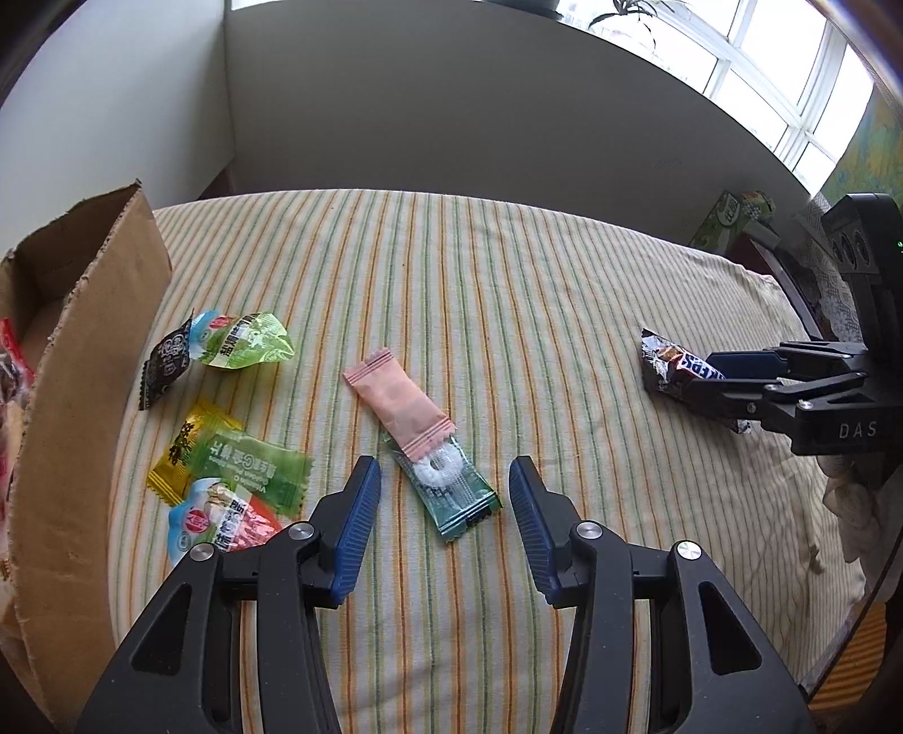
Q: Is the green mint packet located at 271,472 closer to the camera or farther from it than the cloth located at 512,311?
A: closer
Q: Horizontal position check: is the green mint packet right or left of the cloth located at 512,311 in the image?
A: left
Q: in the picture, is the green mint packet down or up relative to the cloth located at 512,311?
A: down
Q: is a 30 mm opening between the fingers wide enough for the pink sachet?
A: yes
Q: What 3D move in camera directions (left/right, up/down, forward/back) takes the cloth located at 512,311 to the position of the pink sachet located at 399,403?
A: left 52 mm, down 44 mm, back 41 mm
